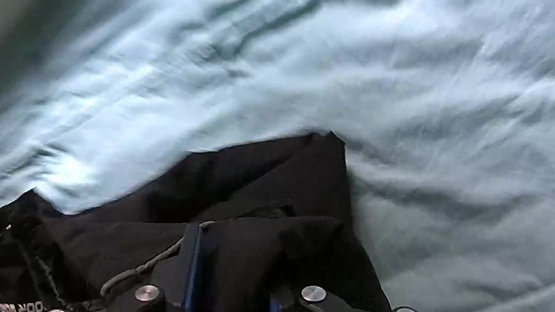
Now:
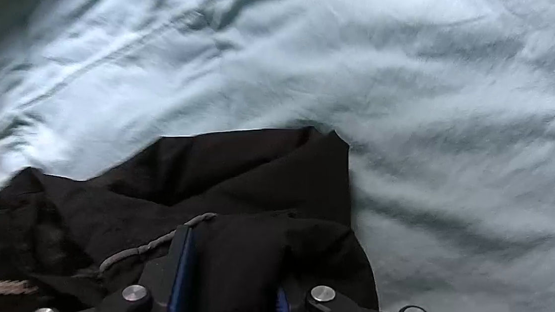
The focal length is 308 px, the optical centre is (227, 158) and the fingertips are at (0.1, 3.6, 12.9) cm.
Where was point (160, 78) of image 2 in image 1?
[181, 104]
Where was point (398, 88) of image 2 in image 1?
[382, 94]
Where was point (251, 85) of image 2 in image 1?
[262, 105]
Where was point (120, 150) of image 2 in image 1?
[149, 168]
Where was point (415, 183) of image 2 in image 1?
[403, 167]
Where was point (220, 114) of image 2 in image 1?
[238, 131]
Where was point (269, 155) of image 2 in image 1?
[282, 157]
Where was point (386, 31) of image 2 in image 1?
[369, 50]
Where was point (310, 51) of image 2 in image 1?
[309, 73]
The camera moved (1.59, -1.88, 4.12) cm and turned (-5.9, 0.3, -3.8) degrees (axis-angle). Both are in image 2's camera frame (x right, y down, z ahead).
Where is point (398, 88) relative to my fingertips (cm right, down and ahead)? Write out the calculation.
Same point in image 1: (382, 94)
Lens distortion: too large to triangulate
Depth ≈ 16.0 cm
Right of the camera ≈ 10.2 cm
Down from the camera ≈ -4.2 cm
Offset = (right, down, depth) − fingertips = (10.2, -4.2, 16.0) − (0.1, 3.6, 12.9) = (10.1, -7.8, 3.1) cm
If I closed now, would that point be between the fingertips? no
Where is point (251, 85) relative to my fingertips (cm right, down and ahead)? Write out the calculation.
Same point in image 1: (262, 105)
Lens distortion: small
Without the rotation = (262, 105) rotated by (5.9, -0.3, 3.8) degrees = (266, 74)
Disparity in x = 266 − 251 = 15 px
Pixels from centre = 266 − 227 = 39 px
Depth = (focal length × move right − pixels from centre × move ahead) ÷ disparity = (308 × 1.59 − 39 × 4.12) ÷ 15 = (489.72 − 160.68) ÷ 15 = 329.04 ÷ 15 = 21.9 cm
Right of the camera = (x − centre x) × depth ÷ focal length = (251 − 227) × 21.9 ÷ 308 = 1.7 cm
Down from the camera = (y − centre y) × depth ÷ focal length = (85 − 158) × 21.9 ÷ 308 = -5.2 cm
Offset = (right, down, depth) − fingertips = (1.7, -5.2, 21.9) − (0.1, 3.6, 12.9) = (1.6, -8.8, 9.0) cm
If I closed now, would that point be between the fingertips? no
